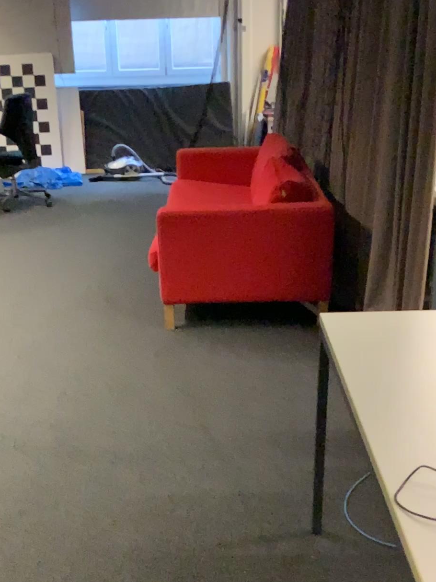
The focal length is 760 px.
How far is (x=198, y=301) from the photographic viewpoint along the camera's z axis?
3.99 metres

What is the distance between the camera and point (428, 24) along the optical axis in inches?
115

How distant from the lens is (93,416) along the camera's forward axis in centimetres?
308

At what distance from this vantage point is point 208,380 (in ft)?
11.1

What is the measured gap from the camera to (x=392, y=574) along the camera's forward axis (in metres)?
2.15

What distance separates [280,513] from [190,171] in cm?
284

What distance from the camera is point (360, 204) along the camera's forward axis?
3.89 m

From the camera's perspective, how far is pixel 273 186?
170 inches

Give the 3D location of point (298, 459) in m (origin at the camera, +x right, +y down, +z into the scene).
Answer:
(0.30, 0.62, 2.76)

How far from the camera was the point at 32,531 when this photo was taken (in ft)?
7.73

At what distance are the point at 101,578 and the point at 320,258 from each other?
87.5 inches

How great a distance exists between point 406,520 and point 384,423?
33 cm

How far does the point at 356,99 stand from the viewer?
12.6 feet

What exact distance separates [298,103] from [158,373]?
174 cm

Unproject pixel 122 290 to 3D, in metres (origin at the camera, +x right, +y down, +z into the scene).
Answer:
(-0.58, 0.00, 4.66)

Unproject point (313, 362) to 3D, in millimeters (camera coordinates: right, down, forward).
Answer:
(440, 331, 3519)

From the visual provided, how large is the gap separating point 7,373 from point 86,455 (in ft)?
2.92
